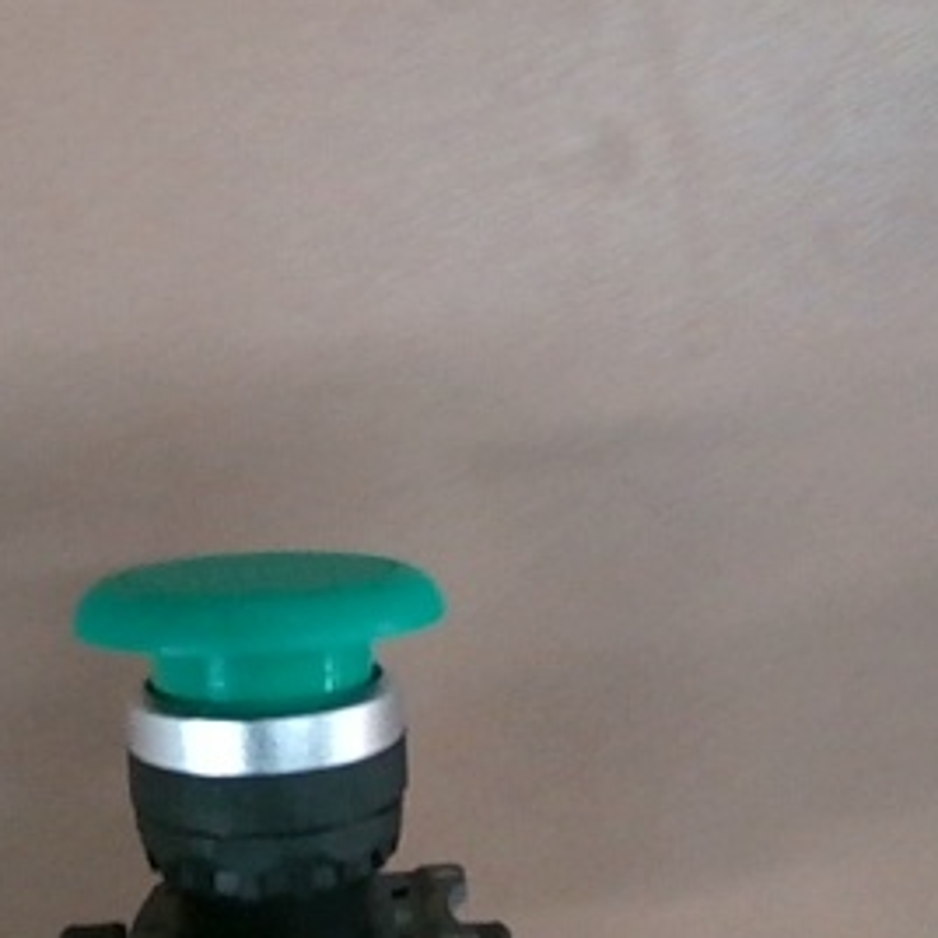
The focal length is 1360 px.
Prompt: Length of the green-capped button?
Response: 1.3 inches

Prompt: how far away is the green-capped button from the camera in this shot
Response: 5.2 inches

